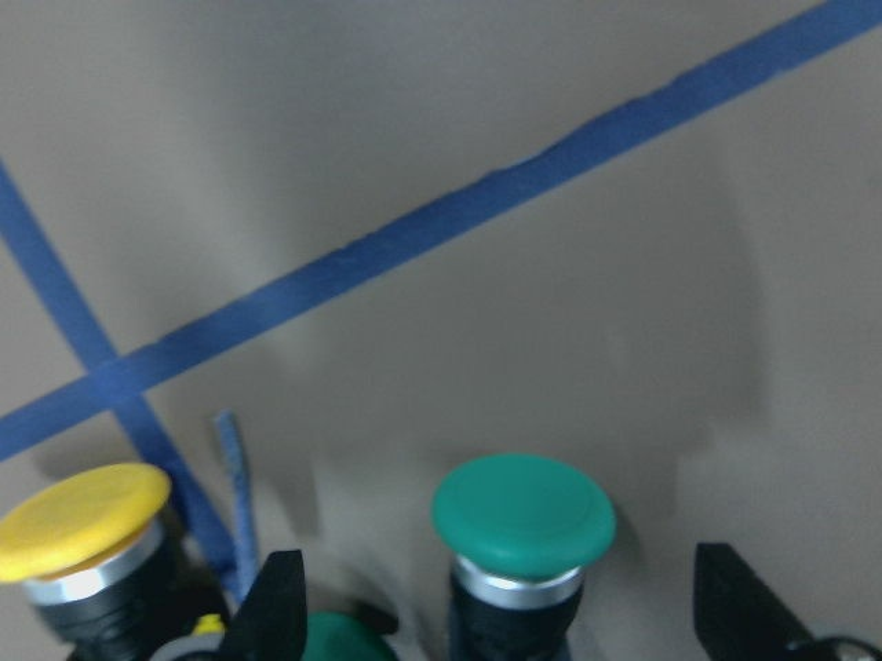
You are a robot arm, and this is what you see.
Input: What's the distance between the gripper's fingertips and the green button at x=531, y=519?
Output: Approximately 3.1 cm.
